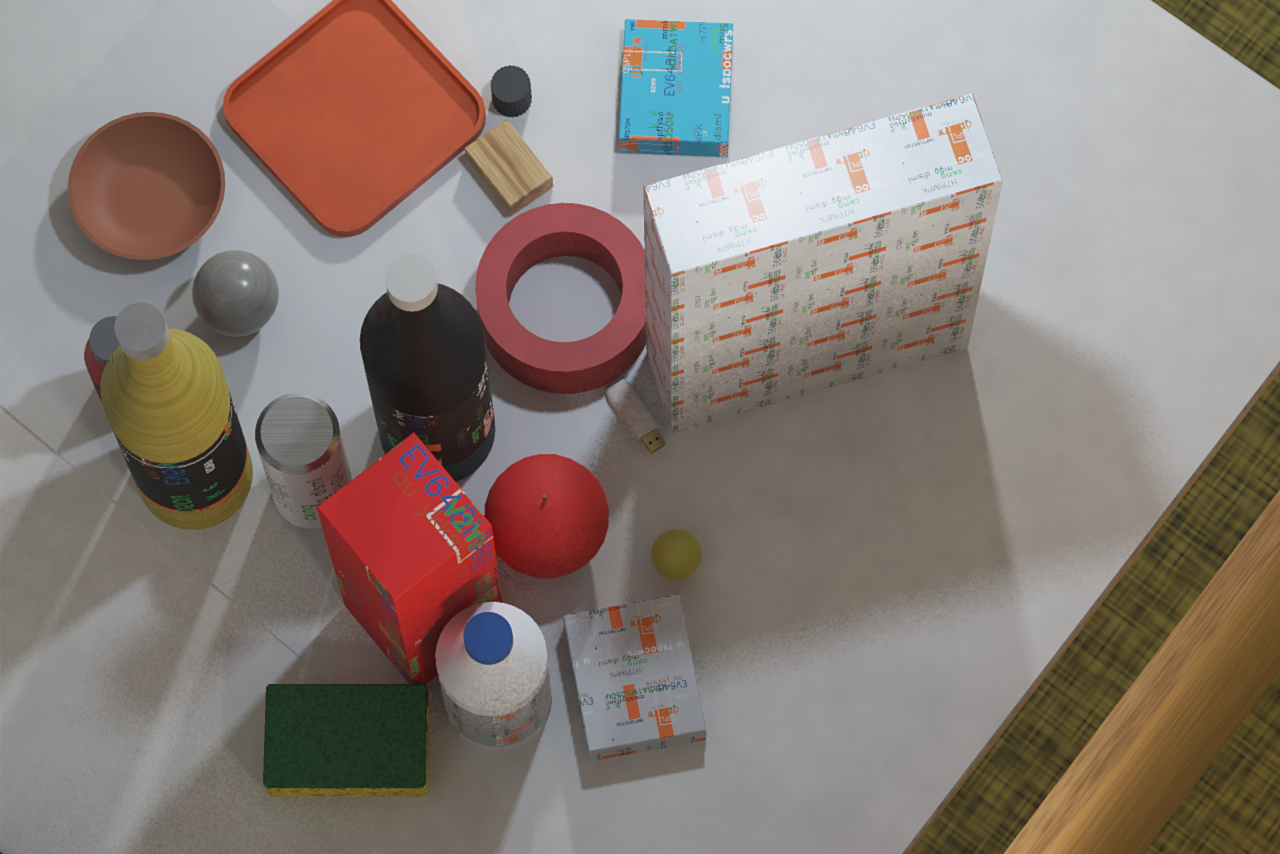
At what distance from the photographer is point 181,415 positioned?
258.5cm

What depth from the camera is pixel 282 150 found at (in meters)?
2.85

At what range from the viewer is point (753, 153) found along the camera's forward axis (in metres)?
2.85

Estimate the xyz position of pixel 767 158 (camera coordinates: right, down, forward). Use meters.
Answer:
(0.075, -0.158, 2.518)

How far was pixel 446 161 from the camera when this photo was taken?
2.85 m

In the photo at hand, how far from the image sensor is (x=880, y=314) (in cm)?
268.7

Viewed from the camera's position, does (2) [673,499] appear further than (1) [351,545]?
Yes

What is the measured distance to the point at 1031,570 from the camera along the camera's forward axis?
2.77m

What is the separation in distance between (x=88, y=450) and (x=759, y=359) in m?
0.45

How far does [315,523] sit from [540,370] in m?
0.18

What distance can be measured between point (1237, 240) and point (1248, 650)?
285 millimetres

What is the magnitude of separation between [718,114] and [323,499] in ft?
1.23

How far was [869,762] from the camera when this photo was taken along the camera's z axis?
273.1 cm

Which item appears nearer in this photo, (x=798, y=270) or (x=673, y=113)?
(x=798, y=270)

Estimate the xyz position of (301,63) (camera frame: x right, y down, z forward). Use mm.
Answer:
(-227, -244, 2872)

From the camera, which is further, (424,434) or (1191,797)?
(1191,797)

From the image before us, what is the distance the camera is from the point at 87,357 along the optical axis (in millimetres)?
2733
